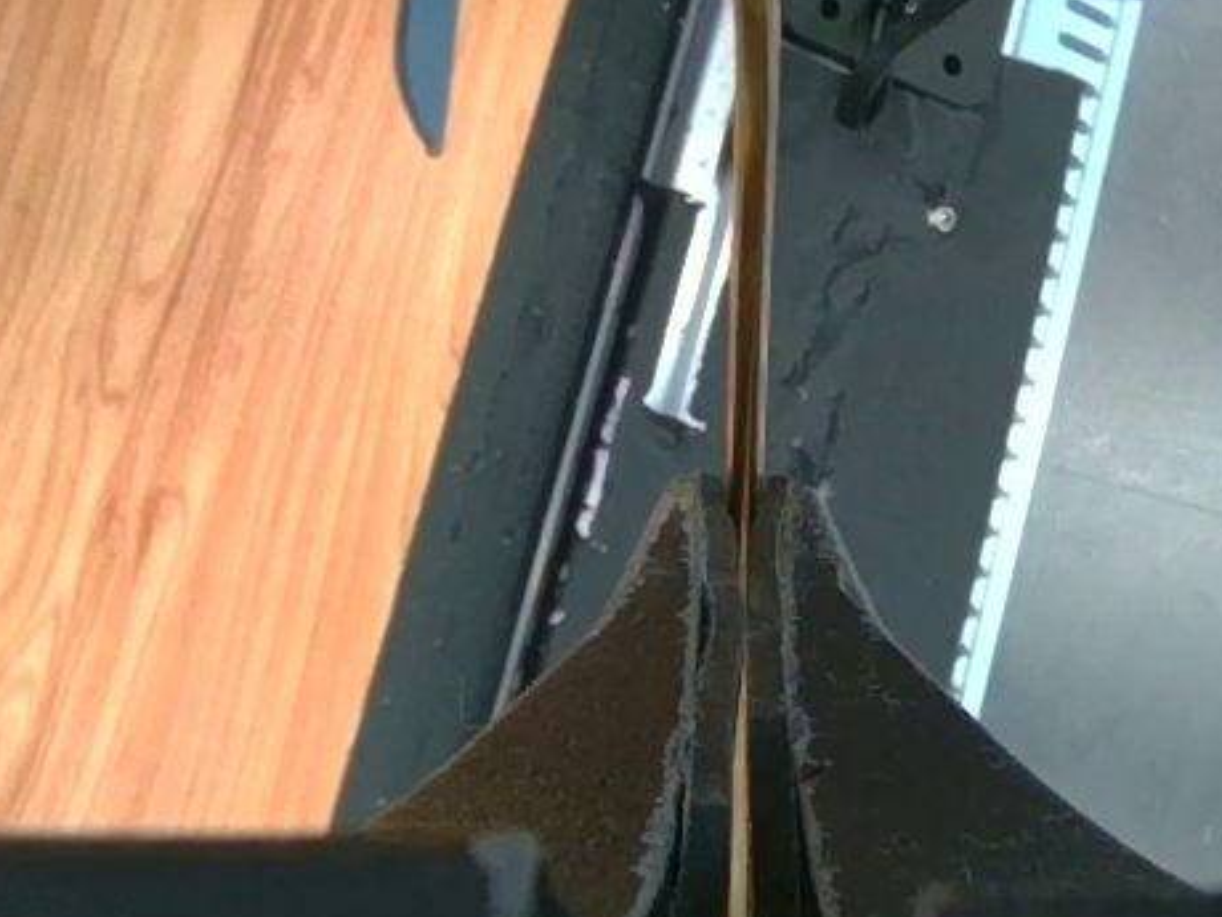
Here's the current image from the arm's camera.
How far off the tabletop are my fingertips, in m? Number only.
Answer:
0.264
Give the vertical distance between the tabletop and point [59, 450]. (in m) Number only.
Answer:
0.000
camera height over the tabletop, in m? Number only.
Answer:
0.397
